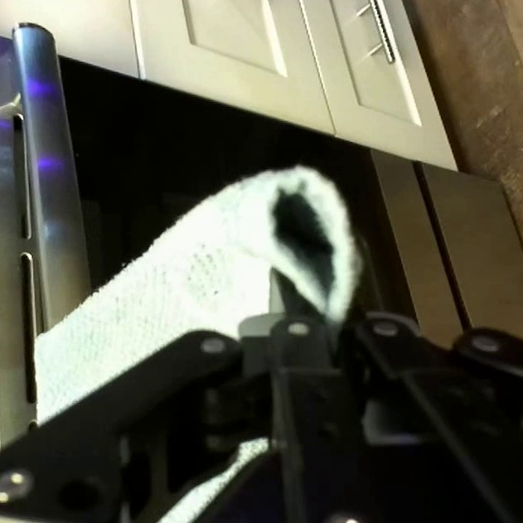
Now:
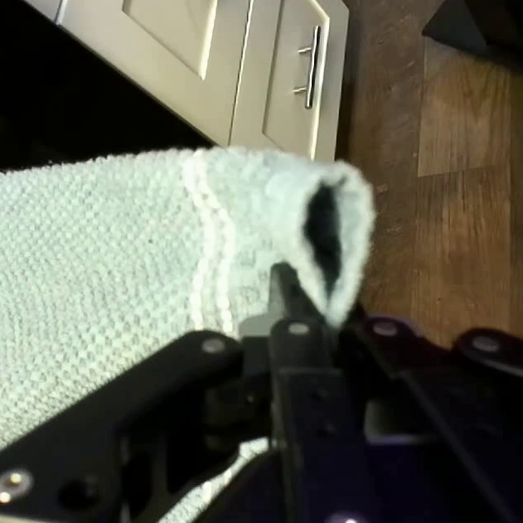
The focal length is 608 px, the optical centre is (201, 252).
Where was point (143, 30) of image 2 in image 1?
[216, 53]
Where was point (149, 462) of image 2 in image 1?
on the gripper
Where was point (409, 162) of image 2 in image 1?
[515, 72]
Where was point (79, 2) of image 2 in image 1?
[153, 52]
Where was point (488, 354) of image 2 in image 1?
on the gripper
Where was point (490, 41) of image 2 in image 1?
out of view
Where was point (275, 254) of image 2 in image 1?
moved
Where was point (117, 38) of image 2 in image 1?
[197, 71]
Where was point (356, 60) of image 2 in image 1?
[412, 0]
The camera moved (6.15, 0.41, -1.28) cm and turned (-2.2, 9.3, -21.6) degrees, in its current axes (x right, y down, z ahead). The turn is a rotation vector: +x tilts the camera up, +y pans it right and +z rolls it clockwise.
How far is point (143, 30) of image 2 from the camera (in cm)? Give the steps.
In image 1: (216, 53)
Lens distortion: small
Without the rotation = (216, 53) rotated by (2.2, -9.3, 21.6) degrees = (197, 29)
Disparity in x = 197 − 143 = 54 px
Pixels from centre = 197 − 201 = -4 px
Depth = (focal length × move right − pixels from centre × move ahead) / disparity = (608 × 6.15 − (-4) × (-1.28)) / 54 = (3739.2 − 5.12) / 54 = 3734.08 / 54 = 69.1 cm
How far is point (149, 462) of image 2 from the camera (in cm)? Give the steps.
In image 1: it moves with the camera, so can't triangulate
Depth ≈ 10.3 cm
